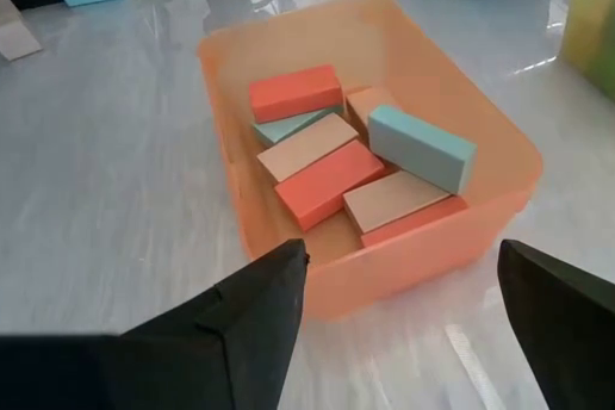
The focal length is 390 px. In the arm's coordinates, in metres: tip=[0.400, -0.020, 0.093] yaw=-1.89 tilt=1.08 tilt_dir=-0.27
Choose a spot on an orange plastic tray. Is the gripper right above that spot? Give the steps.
Orange plastic tray: at (354, 33)
Where the gripper would land: (403, 365)
Error right in the picture ~ -0.019 m
Error up in the picture ~ 0.202 m
Picture right, in the arm's axes = (cos(yaw), sin(yaw)) = (cos(-1.89), sin(-1.89)) = (-0.314, -0.949)
Picture up, in the arm's axes = (-sin(yaw), cos(yaw)) = (0.949, -0.314)
Move = error right * picture right + error up * picture up = -0.019 * (-0.314, -0.949) + 0.202 * (0.949, -0.314) = (0.198, -0.045) m
Goal = tip + move = (0.400, -0.020) + (0.198, -0.045) = (0.598, -0.065) m
Distance to move = sqrt(0.198**2 + (-0.045)**2) = 0.203 m
Lined up (within 0.02 m)? 0.203 >= 0.02, so no
